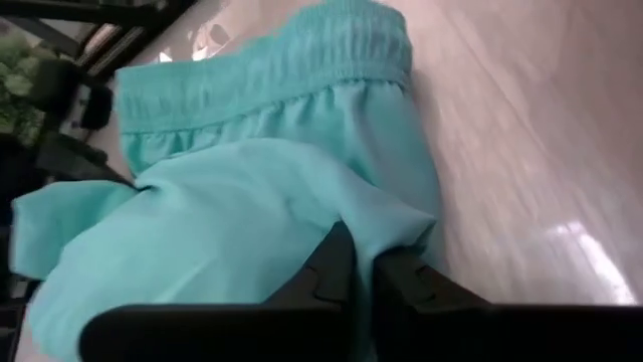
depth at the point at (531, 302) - 5.4 inches.
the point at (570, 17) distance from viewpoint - 6.7 inches.
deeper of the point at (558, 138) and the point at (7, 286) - The point at (7, 286).
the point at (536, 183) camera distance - 6.0 inches.
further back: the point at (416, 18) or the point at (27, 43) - The point at (27, 43).
